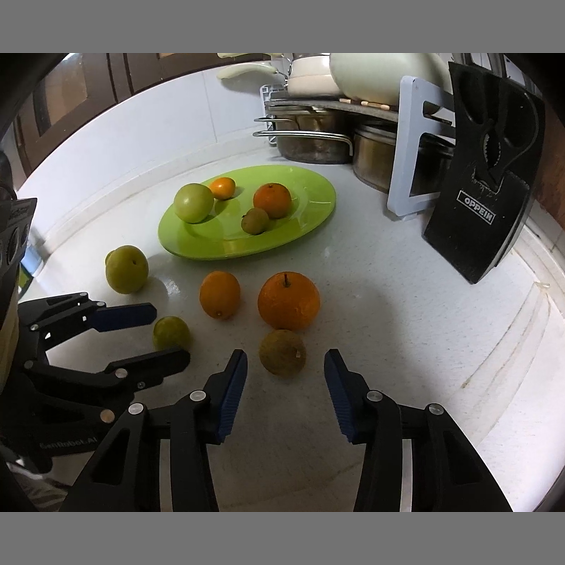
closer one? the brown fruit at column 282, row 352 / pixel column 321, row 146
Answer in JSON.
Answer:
{"result": "brown fruit at column 282, row 352"}
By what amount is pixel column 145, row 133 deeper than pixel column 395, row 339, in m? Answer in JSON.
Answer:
{"result_m": 0.171}
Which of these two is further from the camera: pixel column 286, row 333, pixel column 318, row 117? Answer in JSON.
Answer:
{"result": "pixel column 318, row 117"}
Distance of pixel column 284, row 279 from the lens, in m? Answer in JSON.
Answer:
{"result_m": 0.136}
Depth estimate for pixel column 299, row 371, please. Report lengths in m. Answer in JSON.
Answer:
{"result_m": 0.124}
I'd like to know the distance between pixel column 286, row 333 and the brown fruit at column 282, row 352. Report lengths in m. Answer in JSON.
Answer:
{"result_m": 0.012}
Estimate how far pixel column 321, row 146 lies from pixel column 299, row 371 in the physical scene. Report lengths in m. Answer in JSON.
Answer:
{"result_m": 0.363}
